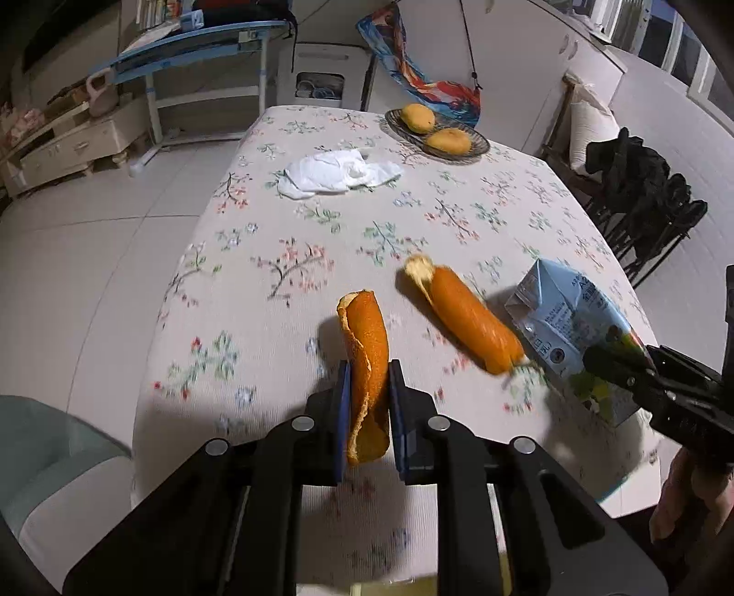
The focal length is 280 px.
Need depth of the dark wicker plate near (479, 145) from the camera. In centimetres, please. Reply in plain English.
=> The estimated depth of the dark wicker plate near (479, 145) from the camera is 33.0 cm.
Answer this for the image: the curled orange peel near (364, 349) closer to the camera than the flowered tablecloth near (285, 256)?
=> Yes.
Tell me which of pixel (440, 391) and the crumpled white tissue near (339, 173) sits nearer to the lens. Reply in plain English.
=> Between pixel (440, 391) and the crumpled white tissue near (339, 173), the one that comes first in depth is pixel (440, 391).
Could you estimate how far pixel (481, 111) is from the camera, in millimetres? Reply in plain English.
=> The z-distance from the camera to pixel (481, 111) is 971 mm.
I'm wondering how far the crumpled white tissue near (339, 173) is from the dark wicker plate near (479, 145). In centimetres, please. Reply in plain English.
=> The estimated distance from the crumpled white tissue near (339, 173) to the dark wicker plate near (479, 145) is 23.5 cm.
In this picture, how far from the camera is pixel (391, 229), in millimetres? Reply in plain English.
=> The range from the camera to pixel (391, 229) is 217 mm.
